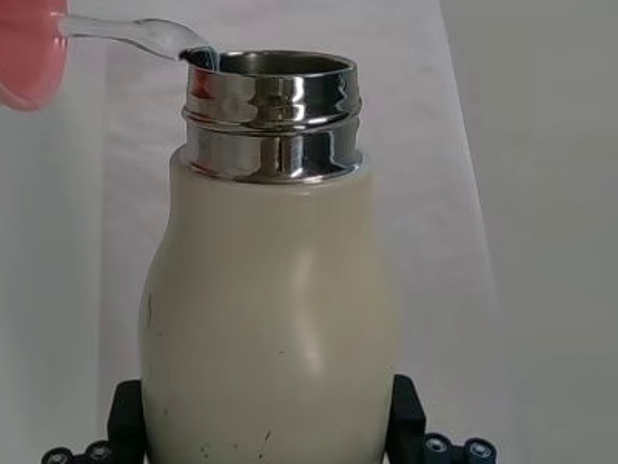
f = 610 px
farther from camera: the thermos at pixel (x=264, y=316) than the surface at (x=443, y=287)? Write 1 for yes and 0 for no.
0
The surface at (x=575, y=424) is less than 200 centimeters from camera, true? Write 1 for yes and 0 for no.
1
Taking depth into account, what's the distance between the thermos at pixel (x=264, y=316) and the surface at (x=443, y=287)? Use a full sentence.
The real-world distance between the thermos at pixel (x=264, y=316) and the surface at (x=443, y=287) is approximately 38.6 centimeters.
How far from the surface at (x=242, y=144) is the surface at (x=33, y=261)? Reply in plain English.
Straight-line distance, the surface at (x=33, y=261) to the surface at (x=242, y=144): 24.0 centimeters.
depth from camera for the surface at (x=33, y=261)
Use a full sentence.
In camera coordinates, the surface at (x=33, y=261) has a depth of 32.0 centimeters.
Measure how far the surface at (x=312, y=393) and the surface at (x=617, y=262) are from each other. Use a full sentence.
distance from the surface at (x=312, y=393) to the surface at (x=617, y=262) is roughly 73.5 centimeters
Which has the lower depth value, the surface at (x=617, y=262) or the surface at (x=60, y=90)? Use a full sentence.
Of the surface at (x=617, y=262) and the surface at (x=60, y=90), the one in front from the camera's view is the surface at (x=60, y=90).
